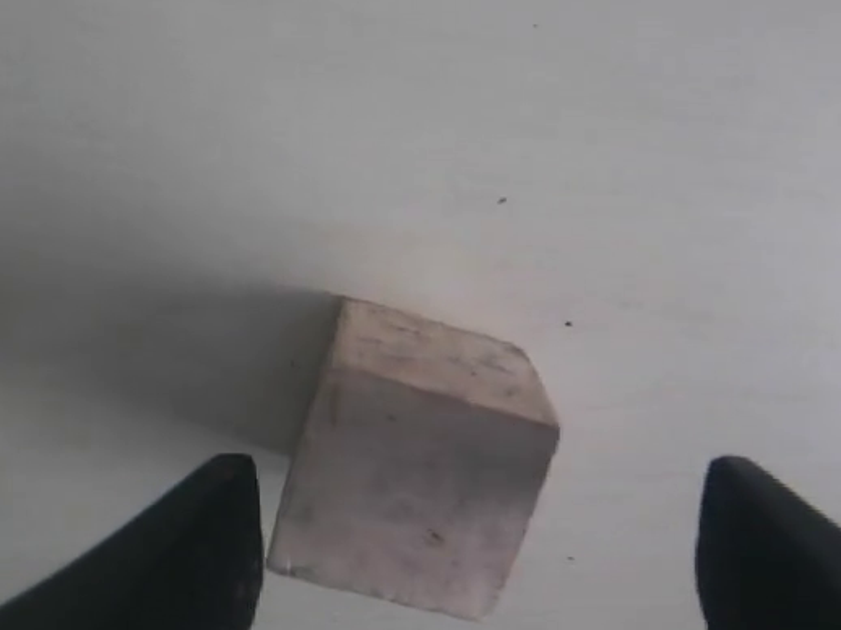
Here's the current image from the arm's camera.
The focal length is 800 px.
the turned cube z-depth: 12 cm.
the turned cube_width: 4 cm.
